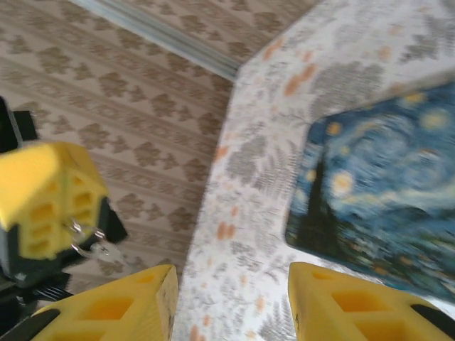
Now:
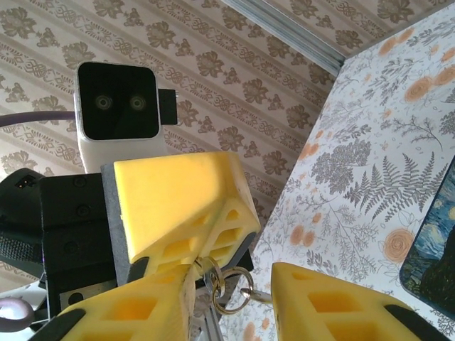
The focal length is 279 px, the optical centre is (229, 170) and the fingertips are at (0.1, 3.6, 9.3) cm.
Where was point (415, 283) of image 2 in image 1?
[294, 238]
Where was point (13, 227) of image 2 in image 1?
out of view
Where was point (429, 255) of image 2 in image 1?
[299, 213]
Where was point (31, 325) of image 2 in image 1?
out of view
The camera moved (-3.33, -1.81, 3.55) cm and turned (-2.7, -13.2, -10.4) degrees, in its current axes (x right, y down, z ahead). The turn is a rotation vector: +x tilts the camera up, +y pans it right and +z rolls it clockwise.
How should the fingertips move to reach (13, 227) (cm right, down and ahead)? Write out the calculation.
Same point in image 1: out of view, so can't triangulate
Depth ≈ 17.6 cm
Right of the camera ≈ -13.9 cm
Down from the camera ≈ 3.7 cm
Offset = (right, down, depth) - fingertips = (-13.9, 3.7, 17.6) - (0.1, 3.6, 9.3) = (-14.0, 0.1, 8.3) cm
Is that point where the fingertips would close? no
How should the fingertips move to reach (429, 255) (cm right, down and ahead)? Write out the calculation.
Same point in image 1: (299, 213)
Lens distortion: small
Without the rotation = (299, 213) rotated by (2.7, 13.2, 10.4) degrees = (363, 222)
Parallax in x = 363 - 429 = -66 px
Pixels from centre = 363 - 229 = 134 px
Depth = (focal length · move right - pixels from centre · move ahead) / parallax = (279 · (-3.33) - 134 · 3.55) / (-66) = (-929.07 - 475.7) / (-66) = -1404.77 / (-66) = 21.3 cm
Right of the camera ≈ 15.5 cm
Down from the camera ≈ 6.6 cm
Offset = (right, down, depth) - fingertips = (15.5, 6.6, 21.3) - (0.1, 3.6, 9.3) = (15.4, 3.0, 12.0) cm
Is that point where the fingertips would close? no
